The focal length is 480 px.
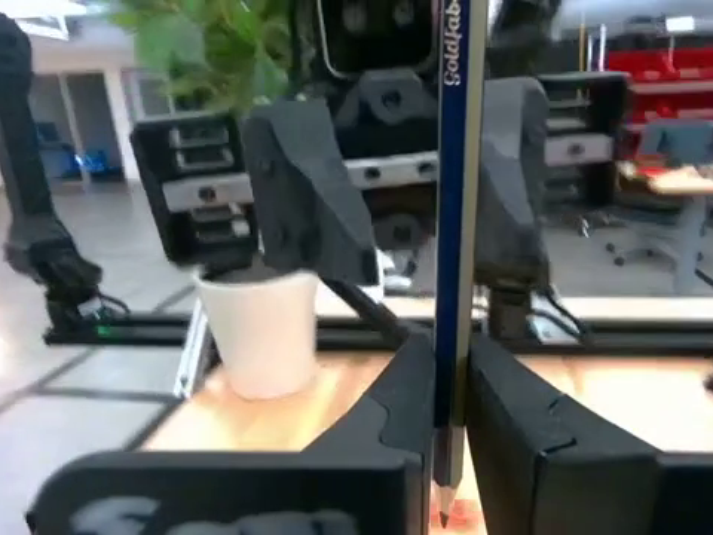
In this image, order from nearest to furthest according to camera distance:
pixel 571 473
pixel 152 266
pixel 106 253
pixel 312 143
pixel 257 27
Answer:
pixel 571 473 < pixel 312 143 < pixel 257 27 < pixel 152 266 < pixel 106 253

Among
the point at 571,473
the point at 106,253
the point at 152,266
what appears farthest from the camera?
the point at 106,253

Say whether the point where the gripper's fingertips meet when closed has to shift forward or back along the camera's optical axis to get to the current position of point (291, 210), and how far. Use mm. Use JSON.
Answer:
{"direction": "forward", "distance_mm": 56}

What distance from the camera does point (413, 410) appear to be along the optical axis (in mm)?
68

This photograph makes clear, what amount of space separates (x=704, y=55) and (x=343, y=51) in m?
4.559

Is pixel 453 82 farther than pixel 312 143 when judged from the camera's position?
No

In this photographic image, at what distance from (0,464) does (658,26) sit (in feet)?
15.949

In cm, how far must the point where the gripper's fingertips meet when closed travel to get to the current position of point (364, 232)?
3.4

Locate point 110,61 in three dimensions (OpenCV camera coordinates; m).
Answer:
(-2.441, -2.057, 5.003)

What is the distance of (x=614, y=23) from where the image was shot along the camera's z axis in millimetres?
3692

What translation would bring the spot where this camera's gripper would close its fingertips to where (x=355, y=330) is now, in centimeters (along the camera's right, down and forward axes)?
(-1.9, 6.3, 52.1)

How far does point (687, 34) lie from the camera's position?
3.543 metres

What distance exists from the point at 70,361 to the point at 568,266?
3102 millimetres

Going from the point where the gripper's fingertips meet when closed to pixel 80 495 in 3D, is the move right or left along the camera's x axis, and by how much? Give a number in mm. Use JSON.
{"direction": "left", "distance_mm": 40}

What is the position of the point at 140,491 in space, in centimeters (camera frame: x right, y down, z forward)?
(-1.6, 1.7, 3.7)

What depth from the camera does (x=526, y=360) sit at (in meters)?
0.554

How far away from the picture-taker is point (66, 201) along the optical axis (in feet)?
17.408

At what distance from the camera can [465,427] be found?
0.092 m

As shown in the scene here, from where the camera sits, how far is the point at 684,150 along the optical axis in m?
2.854

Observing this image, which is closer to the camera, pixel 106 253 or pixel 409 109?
pixel 409 109

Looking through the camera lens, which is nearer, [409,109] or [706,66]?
[409,109]

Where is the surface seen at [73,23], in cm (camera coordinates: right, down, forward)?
(-272.1, -236.5, 487.1)

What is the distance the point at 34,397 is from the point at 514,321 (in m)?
2.429

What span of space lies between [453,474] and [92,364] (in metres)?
2.842

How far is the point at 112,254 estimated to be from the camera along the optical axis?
414.9cm

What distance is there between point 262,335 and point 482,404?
0.431 meters

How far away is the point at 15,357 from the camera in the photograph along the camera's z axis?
8.862ft
